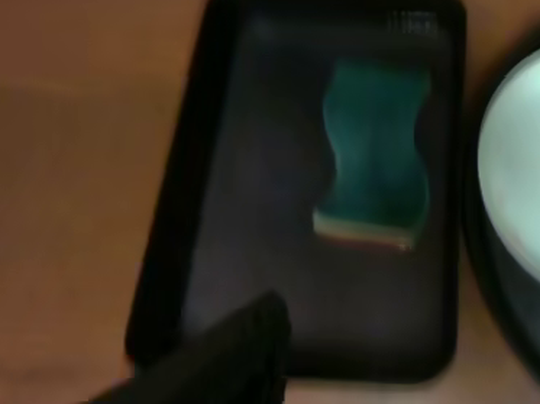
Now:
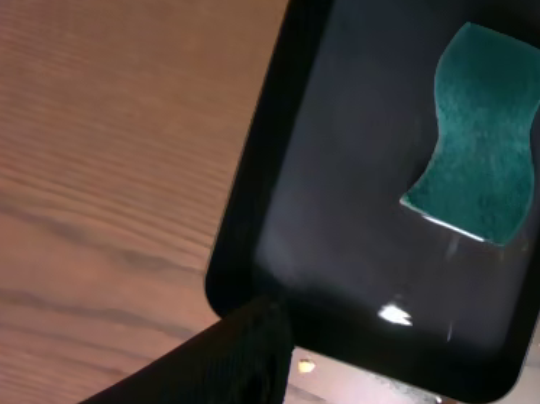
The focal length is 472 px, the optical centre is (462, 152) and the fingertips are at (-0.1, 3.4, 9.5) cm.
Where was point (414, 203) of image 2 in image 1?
[327, 217]
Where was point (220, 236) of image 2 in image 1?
[137, 304]
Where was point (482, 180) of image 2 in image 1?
[381, 184]
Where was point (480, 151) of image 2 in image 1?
[373, 161]
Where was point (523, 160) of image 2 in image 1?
[412, 158]
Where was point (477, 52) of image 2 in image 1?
[352, 86]
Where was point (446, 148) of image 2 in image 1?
[344, 166]
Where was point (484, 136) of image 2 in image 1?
[374, 148]
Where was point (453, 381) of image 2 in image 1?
[400, 373]
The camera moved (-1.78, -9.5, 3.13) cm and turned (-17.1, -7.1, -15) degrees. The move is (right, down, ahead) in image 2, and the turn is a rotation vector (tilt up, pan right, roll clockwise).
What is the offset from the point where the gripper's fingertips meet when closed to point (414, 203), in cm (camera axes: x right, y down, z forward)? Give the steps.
In image 1: (327, 217)
Lens distortion: small
Without the rotation = (327, 217) rotated by (17.1, 7.1, 15) degrees = (393, 47)
Parallax in y = 47 − 203 = -156 px
Pixels from centre = 47 − 152 = -105 px
Depth = (focal length × move down − pixels from centre × move ahead) ÷ parallax = (472 × (-9.5) − (-105) × 3.13) ÷ (-156) = (-4484 − (-328.65)) ÷ (-156) = -4155.35 ÷ (-156) = 26.6 cm
Right of the camera = (x − centre x) × depth ÷ focal length = (414 − 462) × 26.6 ÷ 472 = -2.7 cm
Down from the camera = (y − centre y) × depth ÷ focal length = (203 − 152) × 26.6 ÷ 472 = 2.9 cm
From the fingertips = (right, down, depth) − fingertips = (-2.7, 2.9, 26.6) − (-0.1, 3.4, 9.5) = (-2.6, -0.5, 17.1) cm
Between the fingers? no
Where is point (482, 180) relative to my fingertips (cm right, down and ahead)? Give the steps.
In image 1: (381, 184)
Lens distortion: small
Without the rotation = (381, 184) rotated by (17.1, 7.1, 15) degrees = (452, 28)
Parallax in y = 28 − 180 = -152 px
Pixels from centre = 28 − 152 = -124 px
Depth = (focal length × move down − pixels from centre × move ahead) ÷ parallax = (472 × (-9.5) − (-124) × 3.13) ÷ (-152) = (-4484 − (-388.12)) ÷ (-152) = -4095.88 ÷ (-152) = 26.9 cm
Right of the camera = (x − centre x) × depth ÷ focal length = (482 − 462) × 26.9 ÷ 472 = 1.1 cm
Down from the camera = (y − centre y) × depth ÷ focal length = (180 − 152) × 26.9 ÷ 472 = 1.6 cm
From the fingertips = (right, down, depth) − fingertips = (1.1, 1.6, 26.9) − (-0.1, 3.4, 9.5) = (1.2, -1.8, 17.4) cm
Between the fingers? no
